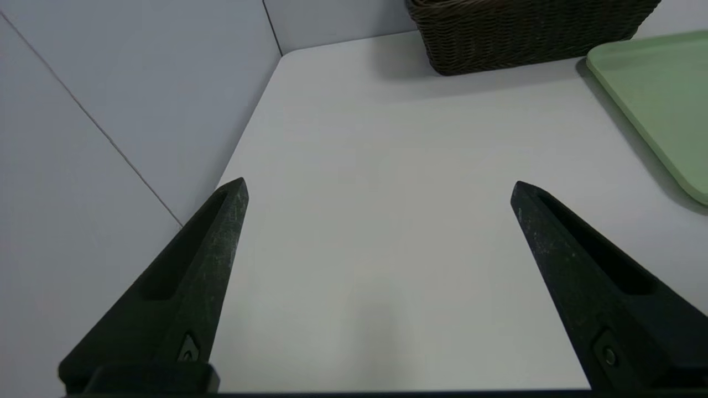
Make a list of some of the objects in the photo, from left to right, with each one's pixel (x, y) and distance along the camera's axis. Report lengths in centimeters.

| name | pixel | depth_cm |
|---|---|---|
| dark brown wicker basket | [459, 36] | 40.7 |
| green tray | [660, 84] | 36.4 |

